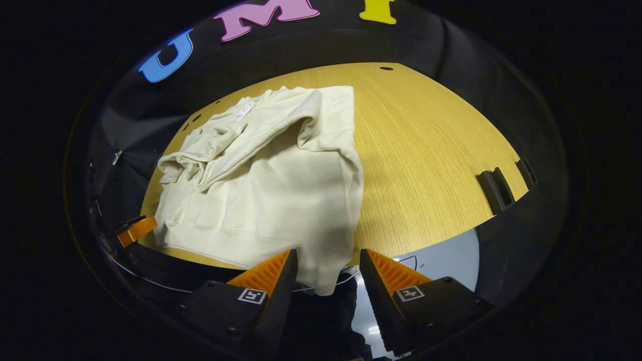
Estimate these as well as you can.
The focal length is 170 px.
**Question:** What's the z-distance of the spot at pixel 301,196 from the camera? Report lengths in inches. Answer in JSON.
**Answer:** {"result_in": 7.5}

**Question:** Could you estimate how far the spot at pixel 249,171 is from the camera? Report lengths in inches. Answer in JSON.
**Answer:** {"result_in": 8.6}

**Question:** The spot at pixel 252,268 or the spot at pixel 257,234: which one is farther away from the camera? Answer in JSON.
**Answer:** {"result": "spot at pixel 257,234"}

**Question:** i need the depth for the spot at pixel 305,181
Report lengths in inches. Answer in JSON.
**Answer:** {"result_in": 7.9}

